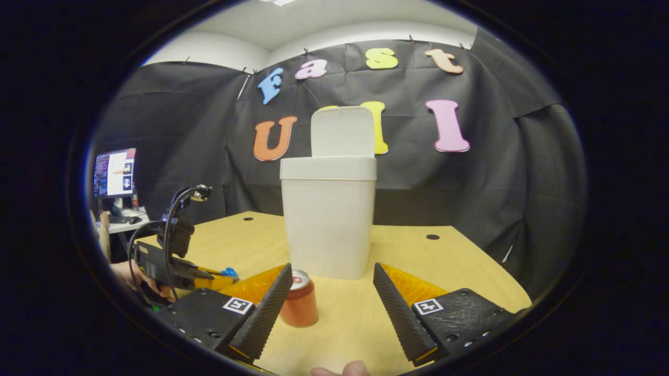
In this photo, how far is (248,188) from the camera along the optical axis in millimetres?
950

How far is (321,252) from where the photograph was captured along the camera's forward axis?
32.9 centimetres

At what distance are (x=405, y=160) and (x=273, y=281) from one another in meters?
0.69

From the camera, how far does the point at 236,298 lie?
0.07 m

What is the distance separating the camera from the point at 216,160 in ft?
2.96

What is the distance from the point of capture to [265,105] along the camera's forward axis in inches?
36.45

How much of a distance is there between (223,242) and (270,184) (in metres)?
0.50

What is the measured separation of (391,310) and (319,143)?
51.2 centimetres

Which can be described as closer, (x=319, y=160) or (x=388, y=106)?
(x=319, y=160)

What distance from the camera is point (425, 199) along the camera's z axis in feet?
2.11

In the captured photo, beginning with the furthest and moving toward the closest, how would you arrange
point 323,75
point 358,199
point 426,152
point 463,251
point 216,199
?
point 216,199 → point 323,75 → point 426,152 → point 463,251 → point 358,199

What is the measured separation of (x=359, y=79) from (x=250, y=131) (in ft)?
2.60

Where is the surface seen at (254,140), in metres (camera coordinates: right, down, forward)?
(-0.540, -0.392, 0.943)

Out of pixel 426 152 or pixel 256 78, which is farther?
pixel 256 78

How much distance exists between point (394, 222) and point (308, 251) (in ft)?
1.60

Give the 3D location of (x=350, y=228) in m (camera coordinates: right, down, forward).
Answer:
(0.025, 0.076, 0.308)

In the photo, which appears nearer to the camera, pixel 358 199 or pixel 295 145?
pixel 358 199

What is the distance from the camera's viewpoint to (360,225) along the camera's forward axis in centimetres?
30.6

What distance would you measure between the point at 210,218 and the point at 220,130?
0.71 metres

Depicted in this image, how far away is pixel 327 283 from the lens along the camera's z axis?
12.33 inches

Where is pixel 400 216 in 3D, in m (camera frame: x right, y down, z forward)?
(0.278, 0.117, 0.692)

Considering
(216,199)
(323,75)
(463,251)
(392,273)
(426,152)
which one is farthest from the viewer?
(216,199)

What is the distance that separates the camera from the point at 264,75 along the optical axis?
0.93m
